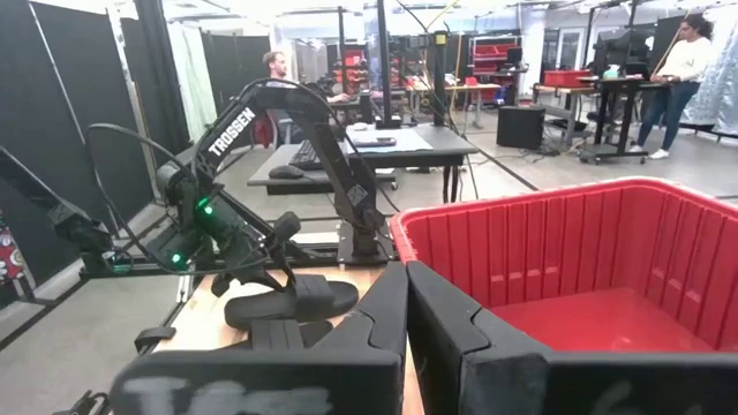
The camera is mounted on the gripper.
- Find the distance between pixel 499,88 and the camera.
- About 525.7 cm.
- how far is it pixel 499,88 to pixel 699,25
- About 213.1 cm.
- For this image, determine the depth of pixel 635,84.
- About 421.3 cm.
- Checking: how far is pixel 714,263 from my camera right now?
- About 49.9 cm.
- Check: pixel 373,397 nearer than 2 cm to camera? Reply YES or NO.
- NO.
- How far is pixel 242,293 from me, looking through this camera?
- About 75.6 cm.
